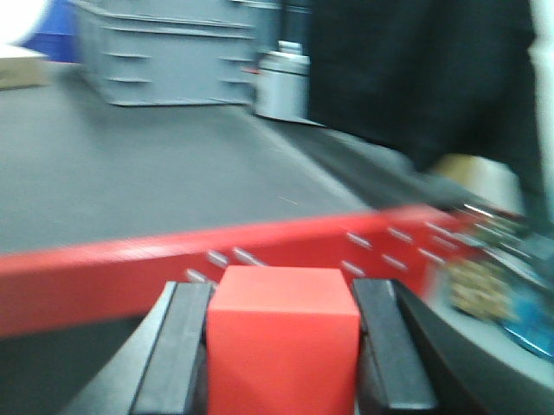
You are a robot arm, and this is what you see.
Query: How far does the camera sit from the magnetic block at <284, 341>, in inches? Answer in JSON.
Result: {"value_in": 3.6}
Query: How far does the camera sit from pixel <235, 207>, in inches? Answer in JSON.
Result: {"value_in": 27.4}
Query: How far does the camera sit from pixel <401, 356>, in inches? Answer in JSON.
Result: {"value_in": 3.2}
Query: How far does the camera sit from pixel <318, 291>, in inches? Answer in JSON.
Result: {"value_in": 4.0}
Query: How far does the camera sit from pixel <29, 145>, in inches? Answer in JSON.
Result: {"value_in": 31.9}
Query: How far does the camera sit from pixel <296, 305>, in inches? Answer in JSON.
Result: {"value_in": 3.6}
